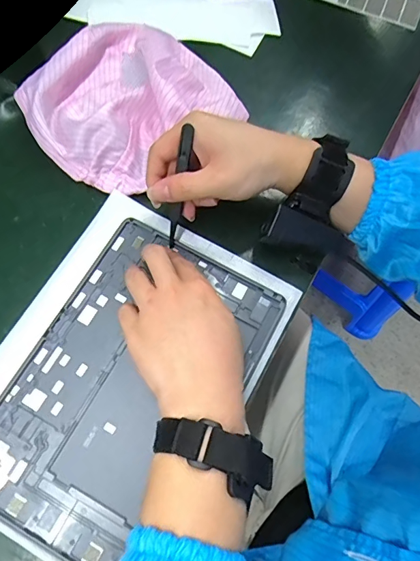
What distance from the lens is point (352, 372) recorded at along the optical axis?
0.54 m

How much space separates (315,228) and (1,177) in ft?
0.99

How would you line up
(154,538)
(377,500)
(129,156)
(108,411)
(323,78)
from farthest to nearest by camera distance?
(323,78) > (129,156) > (108,411) > (377,500) > (154,538)

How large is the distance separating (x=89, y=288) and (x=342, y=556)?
27.7 cm

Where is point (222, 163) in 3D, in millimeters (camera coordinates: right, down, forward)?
(10, -91, 334)

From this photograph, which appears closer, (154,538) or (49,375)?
(154,538)

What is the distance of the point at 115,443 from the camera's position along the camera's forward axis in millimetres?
338

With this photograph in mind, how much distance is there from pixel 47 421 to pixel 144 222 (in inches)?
7.49

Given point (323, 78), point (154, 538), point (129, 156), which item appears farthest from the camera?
point (323, 78)

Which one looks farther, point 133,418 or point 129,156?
point 129,156

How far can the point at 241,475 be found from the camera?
0.820 ft

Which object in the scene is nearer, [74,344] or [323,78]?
[74,344]

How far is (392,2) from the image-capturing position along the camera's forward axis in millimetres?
536

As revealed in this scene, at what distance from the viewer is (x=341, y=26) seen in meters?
0.52

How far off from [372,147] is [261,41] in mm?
179

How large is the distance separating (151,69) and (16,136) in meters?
0.15

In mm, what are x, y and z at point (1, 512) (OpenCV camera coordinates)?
(-154, 171, 315)

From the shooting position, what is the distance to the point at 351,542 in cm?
27.7

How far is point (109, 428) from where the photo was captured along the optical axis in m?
0.34

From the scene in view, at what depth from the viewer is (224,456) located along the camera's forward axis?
250mm

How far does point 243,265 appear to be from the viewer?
39.4 cm

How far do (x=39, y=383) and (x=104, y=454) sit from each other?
0.257 ft

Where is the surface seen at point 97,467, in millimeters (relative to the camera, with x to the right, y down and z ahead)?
(-87, 144, 330)
